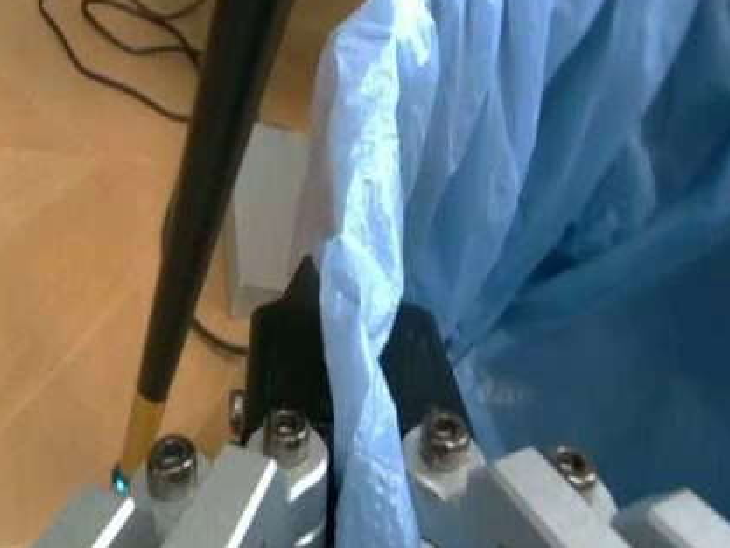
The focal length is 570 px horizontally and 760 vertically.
**Can you tell how far point [389, 274] is from the camera? A rough figure will do.**
Approx. 0.11 meters.

**Which object, point [377, 107] or point [224, 265], has more distance to the camera?**
Point [224, 265].

**Which one's further back, point [112, 111] or point [35, 303]?**
Point [112, 111].

**Is point [168, 95] or is point [32, 203] the farther one from the camera?**
Point [168, 95].

**How far does point [112, 111] sit from point [224, 265]? A rough figure will do.**
Approx. 0.26 meters.

